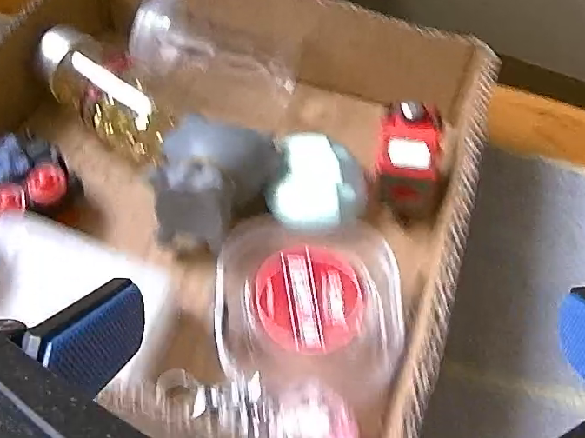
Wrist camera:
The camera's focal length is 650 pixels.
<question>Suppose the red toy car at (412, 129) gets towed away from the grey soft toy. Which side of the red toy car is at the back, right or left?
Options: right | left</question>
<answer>left</answer>
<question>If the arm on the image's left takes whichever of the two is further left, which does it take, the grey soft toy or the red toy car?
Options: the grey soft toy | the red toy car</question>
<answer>the grey soft toy</answer>
